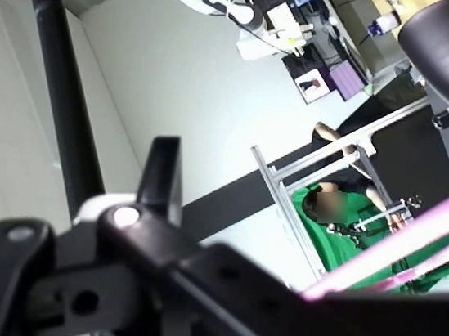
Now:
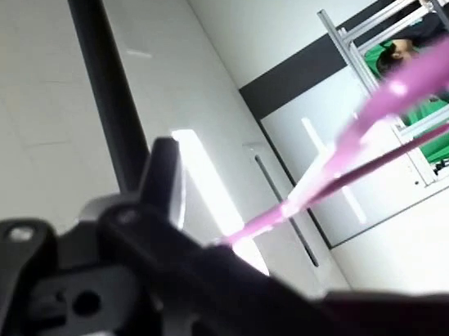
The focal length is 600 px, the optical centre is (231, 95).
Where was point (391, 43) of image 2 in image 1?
[317, 186]
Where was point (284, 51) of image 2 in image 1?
[212, 183]
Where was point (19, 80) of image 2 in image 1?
out of view
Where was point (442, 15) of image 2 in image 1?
[368, 165]
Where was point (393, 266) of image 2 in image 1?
out of view
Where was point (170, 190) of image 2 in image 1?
on the gripper
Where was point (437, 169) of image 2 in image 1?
hidden
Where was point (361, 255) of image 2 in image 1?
out of view
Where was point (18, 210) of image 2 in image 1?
out of view
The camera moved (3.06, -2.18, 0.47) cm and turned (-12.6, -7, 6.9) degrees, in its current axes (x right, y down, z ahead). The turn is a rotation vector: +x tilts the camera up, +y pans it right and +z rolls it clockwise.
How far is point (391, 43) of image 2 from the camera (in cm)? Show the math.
In image 1: (317, 186)
Lens distortion: small
Without the rotation = (317, 186) rotated by (12.6, 7, -6.9) degrees = (395, 38)
Parallax in y = 38 - 43 = -5 px, too small to triangulate
Estimated depth ≈ 359.4 cm
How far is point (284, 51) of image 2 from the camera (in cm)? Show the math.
In image 1: (212, 183)
Lens distortion: small
Without the rotation = (212, 183) rotated by (12.6, 7, -6.9) degrees = (288, 48)
Parallax in x = 288 - 284 = 4 px, too small to triangulate
Estimated depth ≈ 478.0 cm
